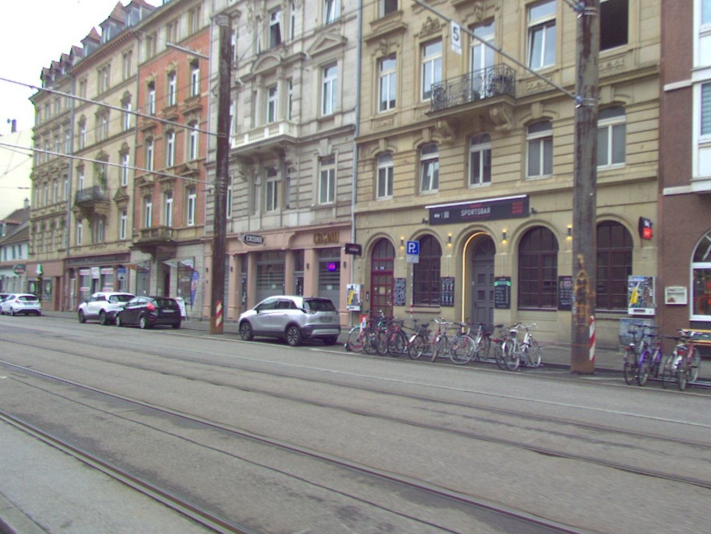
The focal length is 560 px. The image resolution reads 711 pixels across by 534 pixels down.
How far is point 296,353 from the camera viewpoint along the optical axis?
15.7 m

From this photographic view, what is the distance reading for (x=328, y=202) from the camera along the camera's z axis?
2441 cm

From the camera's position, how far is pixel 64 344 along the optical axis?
1645cm

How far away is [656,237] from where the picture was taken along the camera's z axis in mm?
14543

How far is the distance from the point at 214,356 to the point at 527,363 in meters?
7.35

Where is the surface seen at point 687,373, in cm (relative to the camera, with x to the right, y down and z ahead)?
(660, 205, 1067)

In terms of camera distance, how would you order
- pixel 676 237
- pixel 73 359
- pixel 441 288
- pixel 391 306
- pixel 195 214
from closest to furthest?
pixel 73 359 → pixel 676 237 → pixel 441 288 → pixel 391 306 → pixel 195 214

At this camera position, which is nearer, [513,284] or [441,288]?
[513,284]

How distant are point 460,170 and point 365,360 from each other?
8.31 metres

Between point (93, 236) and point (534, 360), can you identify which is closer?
point (534, 360)

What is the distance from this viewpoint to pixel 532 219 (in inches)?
675

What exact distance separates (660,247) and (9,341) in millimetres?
18909

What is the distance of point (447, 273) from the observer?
63.3 ft

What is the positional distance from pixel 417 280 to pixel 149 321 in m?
12.0

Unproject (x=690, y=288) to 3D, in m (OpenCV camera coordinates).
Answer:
(8.60, 0.53, 13.82)

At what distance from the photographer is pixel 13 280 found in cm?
5577

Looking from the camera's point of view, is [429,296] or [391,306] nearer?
[429,296]

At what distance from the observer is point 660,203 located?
1445 centimetres

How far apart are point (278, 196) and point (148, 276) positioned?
15246 mm

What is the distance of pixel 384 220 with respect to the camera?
71.1ft

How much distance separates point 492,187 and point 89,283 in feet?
110

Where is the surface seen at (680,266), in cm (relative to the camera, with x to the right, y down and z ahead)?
(846, -2, 1401)

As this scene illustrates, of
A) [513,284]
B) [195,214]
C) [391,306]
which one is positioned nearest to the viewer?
[513,284]
